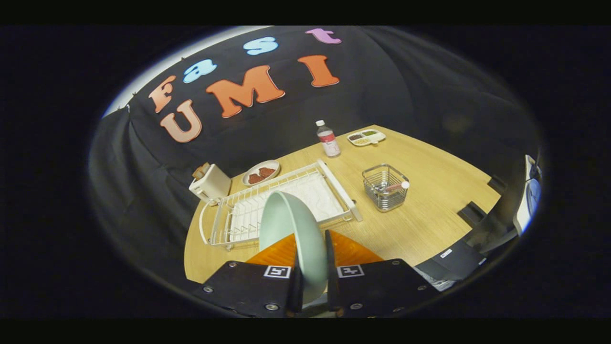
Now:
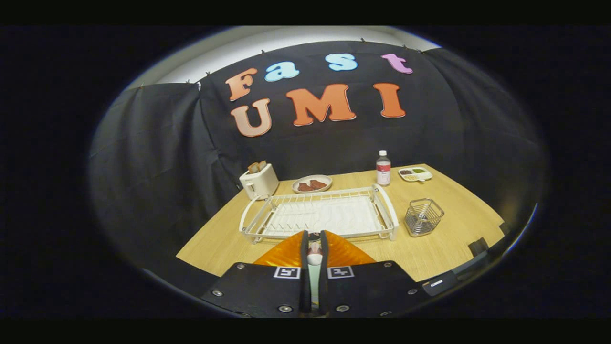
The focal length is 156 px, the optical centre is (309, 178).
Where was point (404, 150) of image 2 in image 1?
[348, 115]
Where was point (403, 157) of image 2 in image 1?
[350, 123]
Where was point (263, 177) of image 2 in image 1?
[209, 180]
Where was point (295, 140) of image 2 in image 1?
[231, 132]
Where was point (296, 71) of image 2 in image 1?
[213, 66]
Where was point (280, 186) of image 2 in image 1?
[233, 183]
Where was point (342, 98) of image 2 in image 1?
[265, 78]
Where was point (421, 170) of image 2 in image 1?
[371, 132]
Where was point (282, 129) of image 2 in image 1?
[213, 125]
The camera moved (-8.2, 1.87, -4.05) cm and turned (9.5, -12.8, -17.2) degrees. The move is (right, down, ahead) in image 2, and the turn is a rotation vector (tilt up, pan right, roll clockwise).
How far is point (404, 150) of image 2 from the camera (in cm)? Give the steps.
Same point in image 1: (348, 115)
Lens distortion: too large to triangulate
Depth by eye: about 76.5 cm
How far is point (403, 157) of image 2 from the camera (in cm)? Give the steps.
Same point in image 1: (350, 123)
Lens distortion: too large to triangulate
Depth by eye: about 78.7 cm
